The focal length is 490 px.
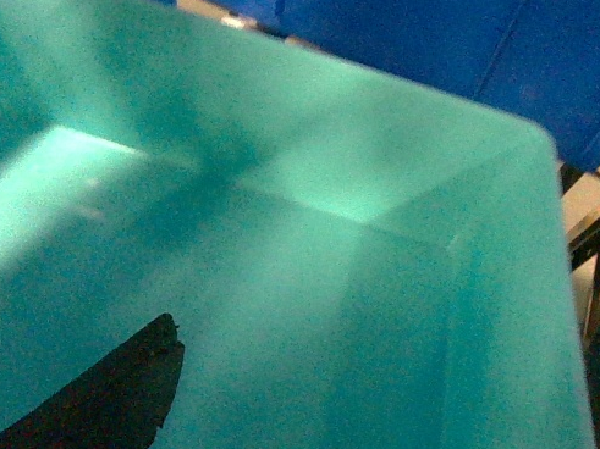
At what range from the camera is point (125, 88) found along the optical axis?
26.8 centimetres

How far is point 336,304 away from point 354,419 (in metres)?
0.06

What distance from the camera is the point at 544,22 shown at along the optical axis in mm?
333

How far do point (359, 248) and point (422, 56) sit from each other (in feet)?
0.64

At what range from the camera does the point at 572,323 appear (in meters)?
0.15

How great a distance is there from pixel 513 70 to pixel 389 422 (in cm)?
28.3

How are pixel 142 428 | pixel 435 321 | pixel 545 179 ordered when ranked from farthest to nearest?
pixel 435 321
pixel 545 179
pixel 142 428

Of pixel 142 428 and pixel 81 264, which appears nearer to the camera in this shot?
pixel 142 428

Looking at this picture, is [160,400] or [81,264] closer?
[160,400]

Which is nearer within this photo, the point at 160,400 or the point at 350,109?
the point at 160,400

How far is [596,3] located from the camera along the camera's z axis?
31.2 cm

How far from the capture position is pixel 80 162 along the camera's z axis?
29.9cm

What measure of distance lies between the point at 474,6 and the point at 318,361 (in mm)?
275

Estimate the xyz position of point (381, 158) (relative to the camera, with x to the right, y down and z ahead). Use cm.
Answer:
(4.3, -3.5, 25.3)

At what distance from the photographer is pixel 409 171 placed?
0.26 meters

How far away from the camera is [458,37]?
1.204 feet

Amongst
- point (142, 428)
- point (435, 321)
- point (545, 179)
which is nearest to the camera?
point (142, 428)

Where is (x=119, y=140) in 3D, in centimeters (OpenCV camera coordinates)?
(-10.8, -5.1, 30.5)

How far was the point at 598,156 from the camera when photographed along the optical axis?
39.1 centimetres

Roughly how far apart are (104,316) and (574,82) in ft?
1.17

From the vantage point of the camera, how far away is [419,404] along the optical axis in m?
0.24

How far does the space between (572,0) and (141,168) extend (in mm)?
302

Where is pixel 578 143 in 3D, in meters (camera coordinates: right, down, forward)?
(0.230, -0.067, 0.388)
